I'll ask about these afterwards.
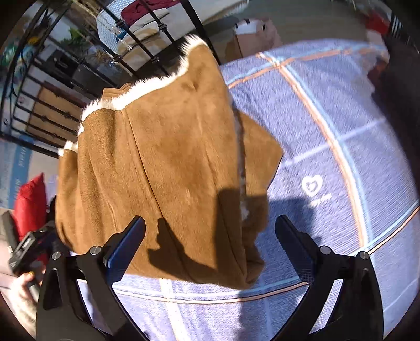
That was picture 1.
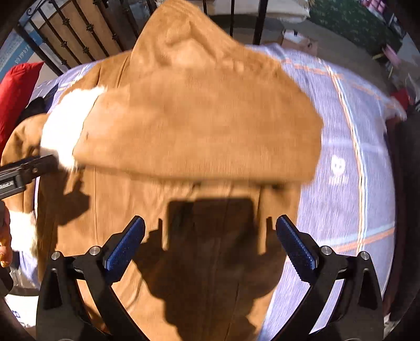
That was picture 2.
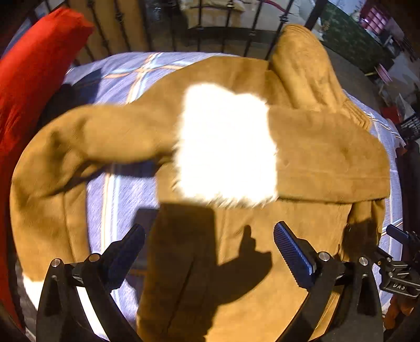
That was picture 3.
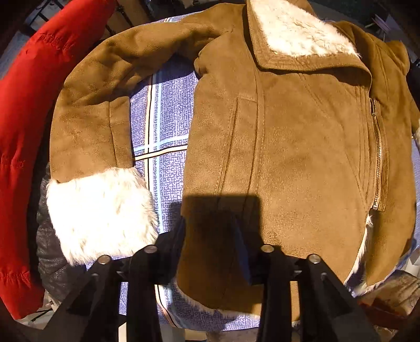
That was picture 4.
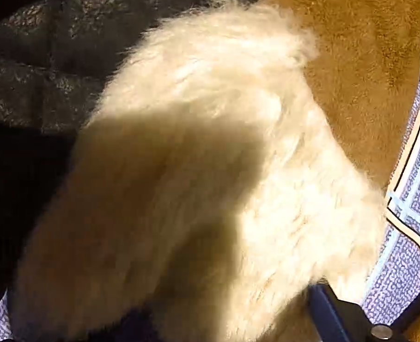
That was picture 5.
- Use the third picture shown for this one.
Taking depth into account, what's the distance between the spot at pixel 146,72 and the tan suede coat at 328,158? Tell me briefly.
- Somewhere around 0.342 m.
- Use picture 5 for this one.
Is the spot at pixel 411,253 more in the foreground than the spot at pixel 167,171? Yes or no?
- no
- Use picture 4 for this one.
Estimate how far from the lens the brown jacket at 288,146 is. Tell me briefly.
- 0.140 m, roughly.
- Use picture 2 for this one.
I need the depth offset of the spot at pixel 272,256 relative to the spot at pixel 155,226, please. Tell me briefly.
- Close to -0.026 m.
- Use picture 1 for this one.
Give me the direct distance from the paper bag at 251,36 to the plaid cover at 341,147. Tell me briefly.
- 0.709 m or so.
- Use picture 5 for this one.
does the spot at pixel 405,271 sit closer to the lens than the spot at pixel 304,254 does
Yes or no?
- no
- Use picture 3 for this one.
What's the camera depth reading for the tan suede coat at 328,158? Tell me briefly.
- Estimated at 0.178 m.
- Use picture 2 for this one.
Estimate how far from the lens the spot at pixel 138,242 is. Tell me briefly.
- The spot at pixel 138,242 sits about 0.094 m away.
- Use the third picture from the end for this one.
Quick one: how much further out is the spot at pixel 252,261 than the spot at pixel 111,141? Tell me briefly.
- by 0.029 m
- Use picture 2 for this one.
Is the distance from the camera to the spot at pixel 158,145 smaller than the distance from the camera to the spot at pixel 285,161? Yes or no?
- no
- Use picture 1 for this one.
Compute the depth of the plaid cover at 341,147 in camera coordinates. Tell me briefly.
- 0.176 m, roughly.
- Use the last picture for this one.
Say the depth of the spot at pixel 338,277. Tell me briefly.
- About 0.109 m from the camera.
